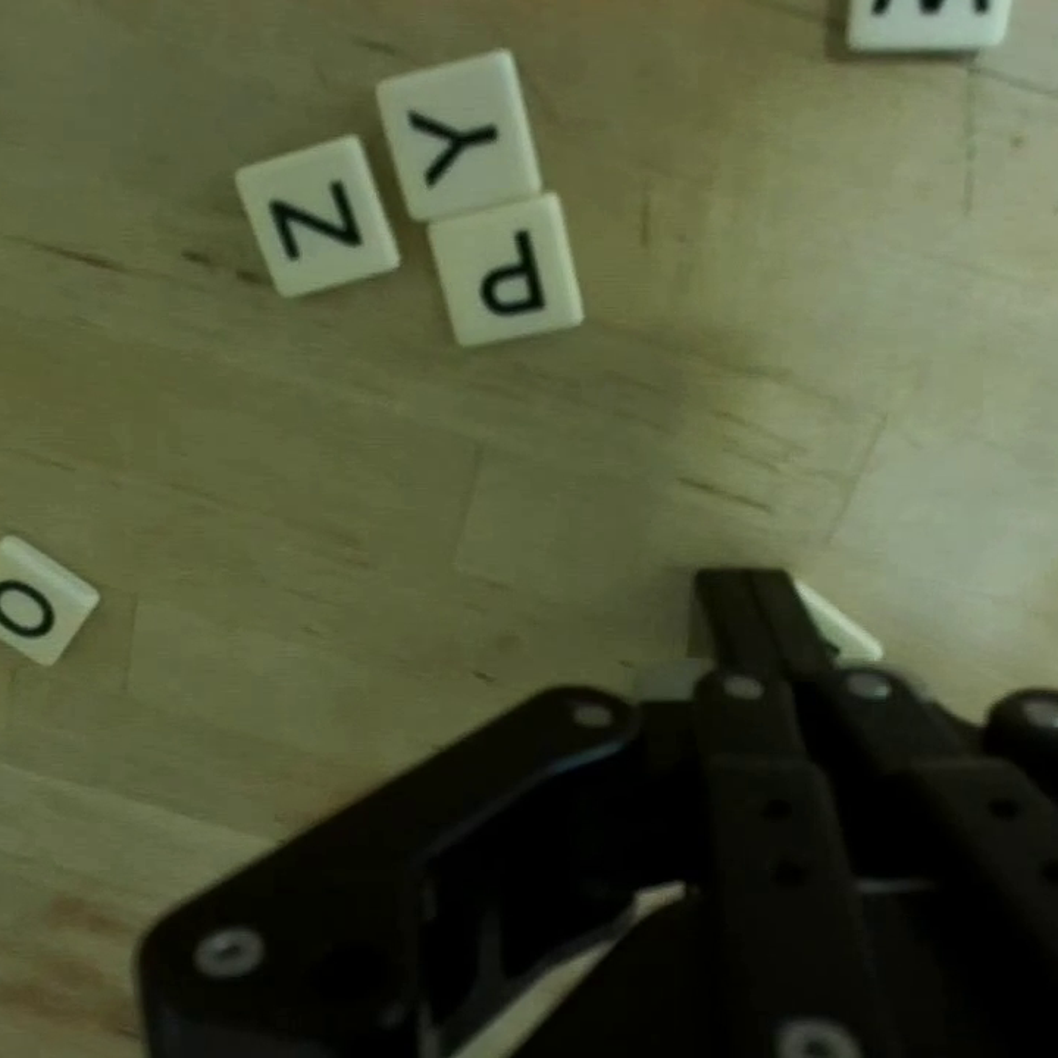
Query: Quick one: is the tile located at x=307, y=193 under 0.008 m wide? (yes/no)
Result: No
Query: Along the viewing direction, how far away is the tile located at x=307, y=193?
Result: 0.149 m
